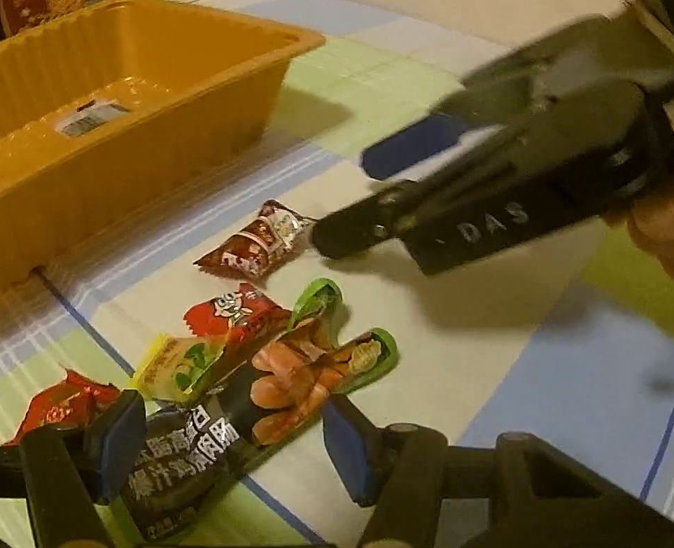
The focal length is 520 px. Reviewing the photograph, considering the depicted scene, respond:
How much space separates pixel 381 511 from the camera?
7.3 centimetres

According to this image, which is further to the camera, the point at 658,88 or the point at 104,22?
the point at 104,22

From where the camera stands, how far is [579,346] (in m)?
0.21

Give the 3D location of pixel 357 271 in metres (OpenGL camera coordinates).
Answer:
(0.009, 0.001, -0.236)

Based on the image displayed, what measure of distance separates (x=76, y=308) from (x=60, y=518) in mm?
167

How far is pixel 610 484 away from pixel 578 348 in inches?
5.74

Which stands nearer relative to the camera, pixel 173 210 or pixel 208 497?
pixel 208 497

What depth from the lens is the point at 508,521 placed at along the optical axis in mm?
67

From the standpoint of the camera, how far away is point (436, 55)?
17.31 inches

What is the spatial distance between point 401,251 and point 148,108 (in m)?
0.13

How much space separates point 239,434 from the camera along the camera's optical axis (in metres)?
0.15

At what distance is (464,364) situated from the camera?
20.1cm

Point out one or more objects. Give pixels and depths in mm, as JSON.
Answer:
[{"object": "yellow-green snack", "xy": [173, 370], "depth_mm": 174}, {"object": "red snack", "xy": [236, 318], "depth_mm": 187}, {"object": "red candy", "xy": [61, 405], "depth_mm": 155}, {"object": "brown candy", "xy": [257, 248], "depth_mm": 221}, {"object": "black sausage packet", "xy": [208, 444], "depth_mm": 150}]

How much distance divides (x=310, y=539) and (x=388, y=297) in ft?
0.36

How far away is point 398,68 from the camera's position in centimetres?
41.1

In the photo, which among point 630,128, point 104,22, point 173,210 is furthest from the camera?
point 104,22

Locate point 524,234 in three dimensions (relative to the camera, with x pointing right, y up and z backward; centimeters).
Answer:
(5.4, 1.1, -14.3)

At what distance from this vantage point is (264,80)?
267 millimetres
